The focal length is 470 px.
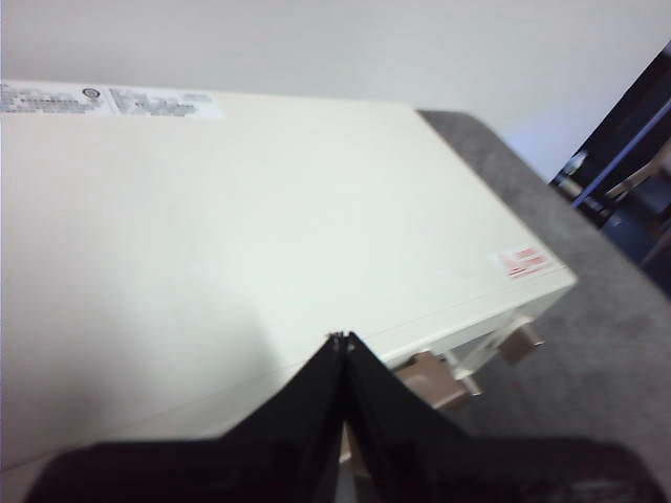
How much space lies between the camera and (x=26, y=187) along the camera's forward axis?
0.20m

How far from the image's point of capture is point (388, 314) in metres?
0.23

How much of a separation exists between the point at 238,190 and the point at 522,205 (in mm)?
697

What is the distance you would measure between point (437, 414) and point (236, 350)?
0.12 m

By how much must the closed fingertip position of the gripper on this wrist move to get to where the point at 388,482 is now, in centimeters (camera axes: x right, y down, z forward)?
(0.6, 0.5, -5.2)

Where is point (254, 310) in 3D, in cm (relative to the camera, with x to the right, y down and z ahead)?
(-3.8, 2.5, 20.3)

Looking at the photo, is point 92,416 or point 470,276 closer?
point 92,416

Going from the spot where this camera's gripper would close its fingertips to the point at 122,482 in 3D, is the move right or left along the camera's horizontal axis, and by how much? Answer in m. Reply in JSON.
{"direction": "left", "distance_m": 0.025}

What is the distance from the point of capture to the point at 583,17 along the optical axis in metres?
0.96

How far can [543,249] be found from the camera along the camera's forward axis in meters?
0.33

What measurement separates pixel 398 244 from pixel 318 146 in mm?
89

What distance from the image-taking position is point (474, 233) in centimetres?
30.9

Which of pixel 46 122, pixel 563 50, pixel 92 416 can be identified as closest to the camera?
pixel 92 416

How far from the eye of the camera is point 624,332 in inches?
27.01

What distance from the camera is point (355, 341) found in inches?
4.83

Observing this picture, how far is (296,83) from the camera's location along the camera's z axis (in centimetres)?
67.9

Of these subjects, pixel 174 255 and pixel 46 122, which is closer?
pixel 174 255

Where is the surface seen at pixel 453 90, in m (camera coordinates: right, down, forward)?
(0.213, -0.313, 0.923)

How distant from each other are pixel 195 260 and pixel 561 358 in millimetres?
527

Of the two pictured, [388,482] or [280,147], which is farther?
[280,147]

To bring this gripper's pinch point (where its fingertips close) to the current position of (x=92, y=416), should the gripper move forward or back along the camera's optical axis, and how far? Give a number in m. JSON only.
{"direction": "forward", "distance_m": 0.029}

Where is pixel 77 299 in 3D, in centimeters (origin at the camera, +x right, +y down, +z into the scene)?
(-9.8, 1.7, 17.6)

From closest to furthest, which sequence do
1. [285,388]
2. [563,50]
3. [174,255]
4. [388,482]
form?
[388,482], [285,388], [174,255], [563,50]

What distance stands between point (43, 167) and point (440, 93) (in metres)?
0.81

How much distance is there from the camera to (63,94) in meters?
0.25

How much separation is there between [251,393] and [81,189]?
11.9 cm

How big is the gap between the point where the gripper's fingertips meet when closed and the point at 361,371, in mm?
20
